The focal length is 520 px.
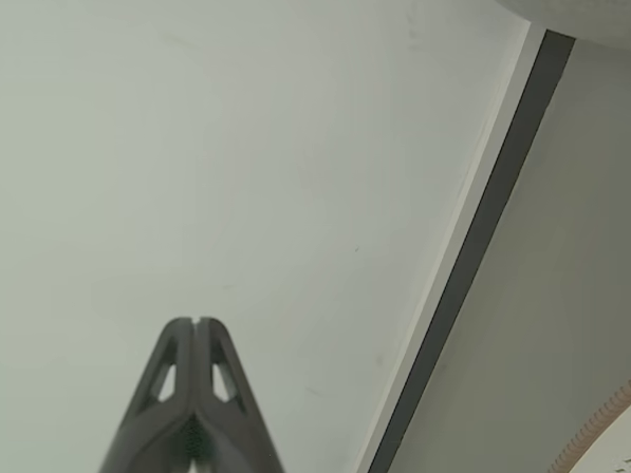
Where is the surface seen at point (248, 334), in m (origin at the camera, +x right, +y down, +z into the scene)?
(-0.103, 0.151, 0.796)

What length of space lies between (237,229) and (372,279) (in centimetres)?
22.4

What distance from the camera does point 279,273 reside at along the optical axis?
0.764m

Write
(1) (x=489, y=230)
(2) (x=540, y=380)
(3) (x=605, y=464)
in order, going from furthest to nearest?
(1) (x=489, y=230) > (2) (x=540, y=380) > (3) (x=605, y=464)

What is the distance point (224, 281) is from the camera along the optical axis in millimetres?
748

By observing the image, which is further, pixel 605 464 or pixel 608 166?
pixel 608 166

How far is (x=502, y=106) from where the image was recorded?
72.8 cm

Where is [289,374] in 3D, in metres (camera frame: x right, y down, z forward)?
(-0.044, 0.228, 0.856)

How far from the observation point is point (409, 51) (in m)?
0.675

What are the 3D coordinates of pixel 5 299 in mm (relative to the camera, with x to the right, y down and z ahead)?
(-440, 85, 669)

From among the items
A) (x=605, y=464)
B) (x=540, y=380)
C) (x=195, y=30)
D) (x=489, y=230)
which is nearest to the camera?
(x=605, y=464)

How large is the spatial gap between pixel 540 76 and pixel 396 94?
0.176 meters

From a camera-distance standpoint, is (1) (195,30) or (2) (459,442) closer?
(1) (195,30)

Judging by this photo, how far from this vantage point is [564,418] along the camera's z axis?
0.664 metres

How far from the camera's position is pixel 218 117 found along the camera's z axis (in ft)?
2.114

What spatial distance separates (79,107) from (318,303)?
43.6 centimetres

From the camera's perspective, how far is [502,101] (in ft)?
2.382

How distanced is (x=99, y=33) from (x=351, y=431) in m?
0.758

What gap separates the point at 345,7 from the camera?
2.075 feet

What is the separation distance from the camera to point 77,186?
2.074ft

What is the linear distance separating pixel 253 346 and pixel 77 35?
497 millimetres

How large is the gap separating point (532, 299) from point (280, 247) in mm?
333
